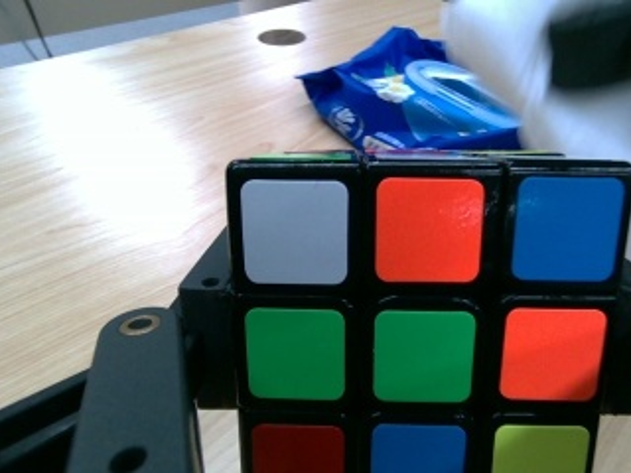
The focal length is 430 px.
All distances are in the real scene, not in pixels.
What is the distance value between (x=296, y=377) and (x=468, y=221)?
0.04 m

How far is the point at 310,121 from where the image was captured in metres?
0.32

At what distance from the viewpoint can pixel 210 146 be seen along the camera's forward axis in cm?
29.9

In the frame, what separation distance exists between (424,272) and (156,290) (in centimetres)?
16.9

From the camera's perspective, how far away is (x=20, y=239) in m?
0.24

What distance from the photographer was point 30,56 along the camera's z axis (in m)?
1.33

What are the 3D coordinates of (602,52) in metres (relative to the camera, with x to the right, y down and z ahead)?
(0.097, -0.062, 0.135)

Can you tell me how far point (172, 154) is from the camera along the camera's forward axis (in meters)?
0.29

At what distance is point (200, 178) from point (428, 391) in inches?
9.05

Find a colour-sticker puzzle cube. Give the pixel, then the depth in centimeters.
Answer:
(426, 326), 6.9 centimeters

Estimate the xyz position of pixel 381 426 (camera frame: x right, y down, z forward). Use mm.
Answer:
(11, 33, 73)

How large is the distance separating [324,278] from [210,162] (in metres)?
0.23

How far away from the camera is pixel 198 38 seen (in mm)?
448

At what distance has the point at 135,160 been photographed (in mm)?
288

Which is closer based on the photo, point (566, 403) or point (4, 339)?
point (566, 403)

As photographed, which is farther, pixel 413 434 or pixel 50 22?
pixel 50 22

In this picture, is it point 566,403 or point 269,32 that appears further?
point 269,32

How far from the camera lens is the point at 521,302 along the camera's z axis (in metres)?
0.07
